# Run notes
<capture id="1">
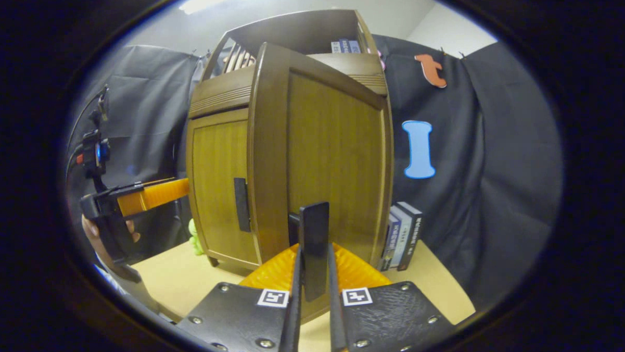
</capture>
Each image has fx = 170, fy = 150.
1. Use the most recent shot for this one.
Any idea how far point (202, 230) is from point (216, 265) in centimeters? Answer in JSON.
{"estimate_cm": 21.1}
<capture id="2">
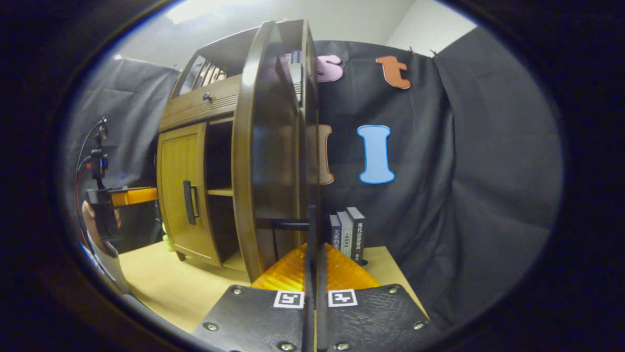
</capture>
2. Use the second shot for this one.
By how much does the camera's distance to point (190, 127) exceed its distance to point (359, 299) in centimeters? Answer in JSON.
{"estimate_cm": 35.3}
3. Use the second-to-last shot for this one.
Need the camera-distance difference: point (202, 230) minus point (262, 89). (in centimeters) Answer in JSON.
{"estimate_cm": 31.8}
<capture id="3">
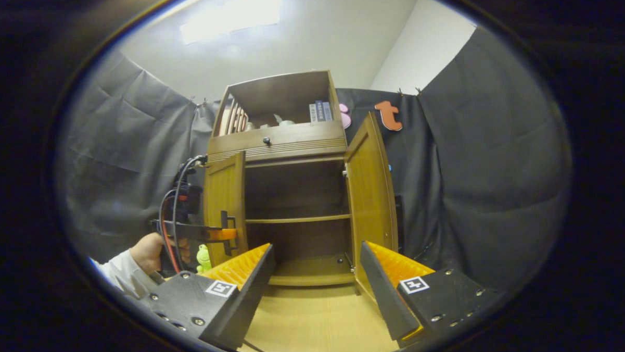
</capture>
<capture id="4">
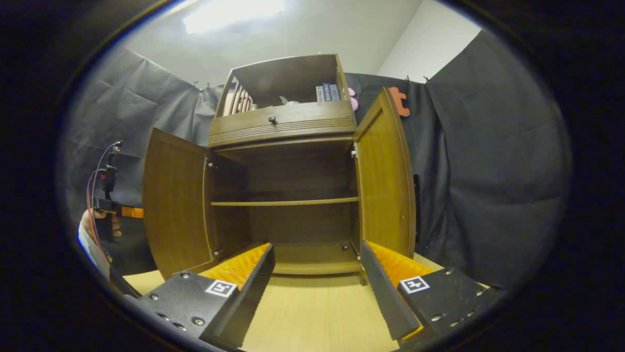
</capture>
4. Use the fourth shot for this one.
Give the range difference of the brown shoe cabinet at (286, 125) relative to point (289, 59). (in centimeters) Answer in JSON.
{"estimate_cm": -16.5}
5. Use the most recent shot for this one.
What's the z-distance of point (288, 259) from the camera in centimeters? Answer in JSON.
{"estimate_cm": 65.1}
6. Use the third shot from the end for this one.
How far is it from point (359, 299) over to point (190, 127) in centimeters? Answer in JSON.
{"estimate_cm": 59.4}
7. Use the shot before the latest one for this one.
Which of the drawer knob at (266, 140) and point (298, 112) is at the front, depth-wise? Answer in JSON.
{"estimate": "drawer knob at (266, 140)"}
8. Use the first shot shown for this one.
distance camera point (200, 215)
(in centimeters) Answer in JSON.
{"estimate_cm": 43.8}
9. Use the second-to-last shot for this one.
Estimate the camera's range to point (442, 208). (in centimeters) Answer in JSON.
{"estimate_cm": 90.4}
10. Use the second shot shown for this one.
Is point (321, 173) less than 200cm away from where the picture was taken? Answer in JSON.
{"estimate": true}
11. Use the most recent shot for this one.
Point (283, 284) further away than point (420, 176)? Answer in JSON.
{"estimate": false}
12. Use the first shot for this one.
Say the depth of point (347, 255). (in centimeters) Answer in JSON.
{"estimate_cm": 11.9}
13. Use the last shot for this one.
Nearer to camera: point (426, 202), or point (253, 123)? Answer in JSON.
{"estimate": "point (253, 123)"}
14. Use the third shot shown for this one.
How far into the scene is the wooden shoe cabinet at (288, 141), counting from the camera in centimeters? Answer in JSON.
{"estimate_cm": 61.4}
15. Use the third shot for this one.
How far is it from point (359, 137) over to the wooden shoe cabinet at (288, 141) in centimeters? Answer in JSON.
{"estimate_cm": 31.9}
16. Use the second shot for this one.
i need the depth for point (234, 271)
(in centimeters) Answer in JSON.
{"estimate_cm": 53.7}
